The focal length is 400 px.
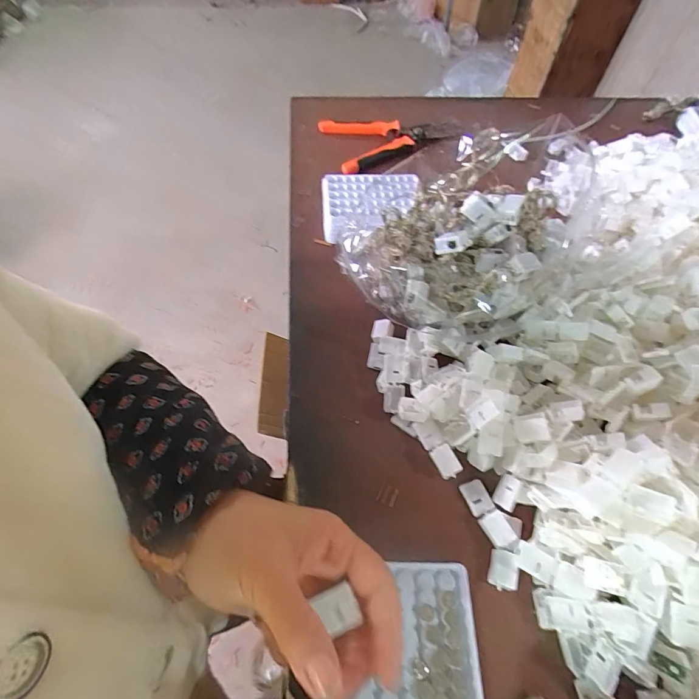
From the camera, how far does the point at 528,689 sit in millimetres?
278

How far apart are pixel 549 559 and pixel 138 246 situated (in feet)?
5.001

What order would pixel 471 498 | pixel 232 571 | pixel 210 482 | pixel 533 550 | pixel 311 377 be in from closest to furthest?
pixel 232 571
pixel 210 482
pixel 533 550
pixel 471 498
pixel 311 377

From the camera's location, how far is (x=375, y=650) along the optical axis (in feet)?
0.636

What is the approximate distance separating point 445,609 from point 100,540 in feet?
0.783

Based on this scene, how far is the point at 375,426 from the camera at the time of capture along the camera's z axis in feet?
1.248

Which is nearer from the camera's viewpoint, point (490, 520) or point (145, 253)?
point (490, 520)

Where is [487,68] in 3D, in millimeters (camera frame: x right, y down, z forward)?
(552, -1121, 1589)

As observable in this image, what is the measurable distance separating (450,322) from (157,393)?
0.265m

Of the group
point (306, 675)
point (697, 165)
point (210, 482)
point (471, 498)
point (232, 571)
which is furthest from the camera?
point (697, 165)

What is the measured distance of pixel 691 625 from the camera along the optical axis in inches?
10.60

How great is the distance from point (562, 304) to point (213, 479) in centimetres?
36.7

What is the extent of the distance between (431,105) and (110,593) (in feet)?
2.697

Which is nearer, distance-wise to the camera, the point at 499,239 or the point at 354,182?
the point at 499,239

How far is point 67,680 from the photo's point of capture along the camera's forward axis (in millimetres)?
185

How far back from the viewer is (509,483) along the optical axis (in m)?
0.336

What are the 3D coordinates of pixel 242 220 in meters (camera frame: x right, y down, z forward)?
(-0.459, -0.553, 1.713)

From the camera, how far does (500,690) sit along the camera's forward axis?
0.278m

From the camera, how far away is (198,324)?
1339mm

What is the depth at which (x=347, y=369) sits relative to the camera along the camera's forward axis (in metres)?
0.413

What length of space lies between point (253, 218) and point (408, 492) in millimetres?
1583

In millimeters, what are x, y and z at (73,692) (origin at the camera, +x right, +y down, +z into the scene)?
(-129, 160, 186)

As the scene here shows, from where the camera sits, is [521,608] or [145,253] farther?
[145,253]
